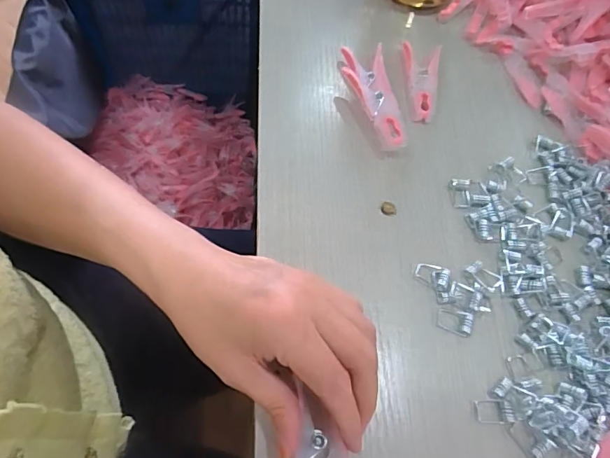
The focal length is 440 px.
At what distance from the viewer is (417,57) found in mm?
379

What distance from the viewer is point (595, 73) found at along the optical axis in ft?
1.29

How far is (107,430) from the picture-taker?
0.33 meters

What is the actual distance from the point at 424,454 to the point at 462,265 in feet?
0.41

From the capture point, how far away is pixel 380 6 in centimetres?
42.1

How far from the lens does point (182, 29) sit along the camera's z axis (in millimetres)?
1050

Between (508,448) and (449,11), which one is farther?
(449,11)

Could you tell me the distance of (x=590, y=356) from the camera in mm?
283

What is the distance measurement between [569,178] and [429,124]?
116 mm

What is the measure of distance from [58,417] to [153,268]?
0.371 feet

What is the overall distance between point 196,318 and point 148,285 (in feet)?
0.13

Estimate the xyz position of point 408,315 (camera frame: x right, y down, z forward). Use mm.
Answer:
(68, 57, 291)

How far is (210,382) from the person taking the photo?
1.560 feet

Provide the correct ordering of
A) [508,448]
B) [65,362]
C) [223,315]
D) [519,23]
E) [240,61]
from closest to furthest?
1. [223,315]
2. [508,448]
3. [65,362]
4. [519,23]
5. [240,61]

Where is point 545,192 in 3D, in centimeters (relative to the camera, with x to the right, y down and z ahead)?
(18.5, -2.8, 34.1)

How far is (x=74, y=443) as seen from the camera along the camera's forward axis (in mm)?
283

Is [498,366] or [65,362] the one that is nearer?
[498,366]

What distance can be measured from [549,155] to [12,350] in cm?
39.0

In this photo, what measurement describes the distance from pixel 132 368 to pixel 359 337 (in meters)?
0.32

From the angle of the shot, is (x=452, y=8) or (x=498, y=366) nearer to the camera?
(x=498, y=366)

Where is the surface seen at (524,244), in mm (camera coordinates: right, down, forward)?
(157, 11, 317)

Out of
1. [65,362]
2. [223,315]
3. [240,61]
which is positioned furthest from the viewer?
[240,61]

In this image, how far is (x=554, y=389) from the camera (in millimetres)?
276
